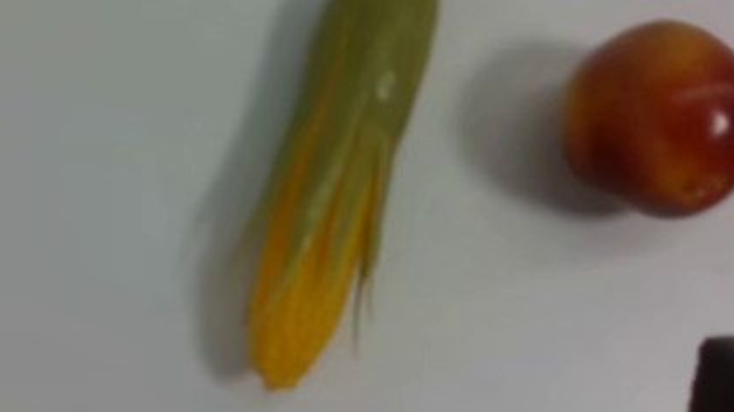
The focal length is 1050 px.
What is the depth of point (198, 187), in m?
0.444
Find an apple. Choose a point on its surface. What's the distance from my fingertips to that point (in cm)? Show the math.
Where the fingertips would meet: pixel (290, 398), depth ≈ 12.4 cm
Apple: pixel (665, 109), depth ≈ 38.5 cm
Forward = object depth - fingertip depth = 38.5 - 12.4 = 26.1 cm
Right of the fingertips ≈ 14.4 cm
Down from the fingertips ≈ -4.2 cm
Total distance = √(forward² + right² + down²) = √(26.1² + 14.4² + (-4.2)²) = 30.1 cm
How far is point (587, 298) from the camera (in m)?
0.443
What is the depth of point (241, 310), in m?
0.436
